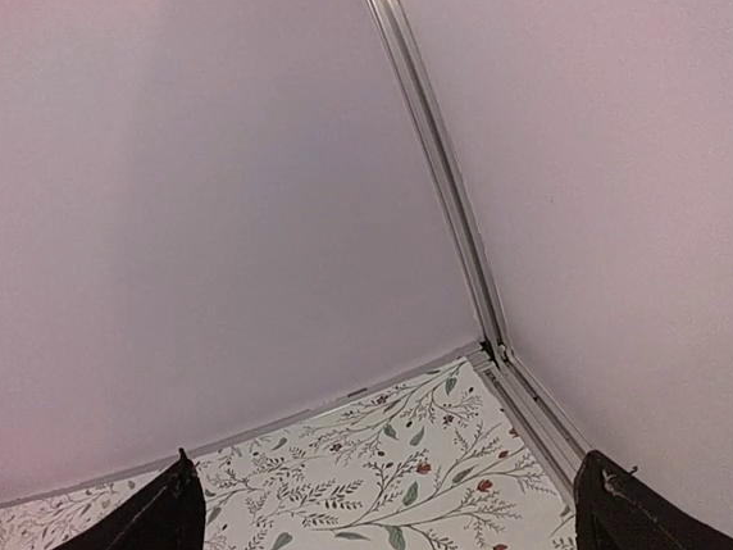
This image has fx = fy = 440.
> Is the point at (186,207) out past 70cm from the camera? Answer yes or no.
No.
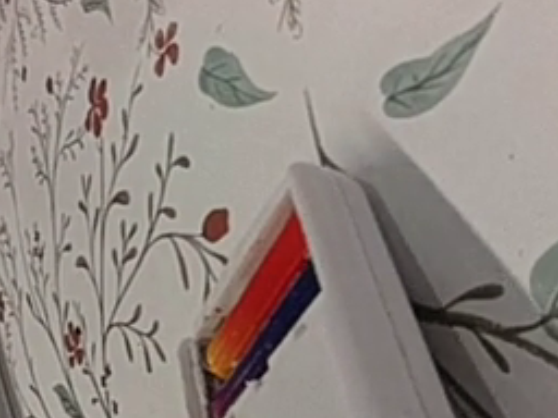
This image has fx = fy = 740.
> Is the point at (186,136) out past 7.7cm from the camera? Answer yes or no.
Yes.
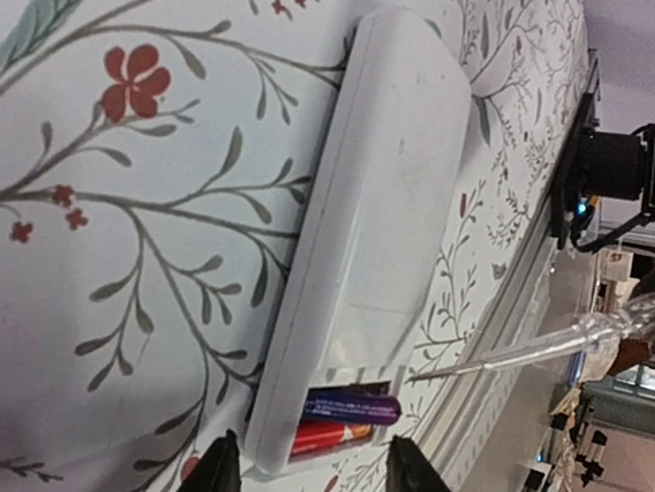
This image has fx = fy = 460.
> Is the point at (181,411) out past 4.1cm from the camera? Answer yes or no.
Yes.
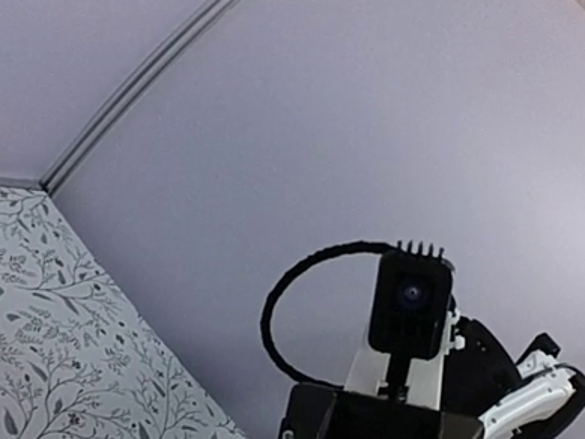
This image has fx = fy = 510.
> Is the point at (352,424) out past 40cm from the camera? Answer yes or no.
No.
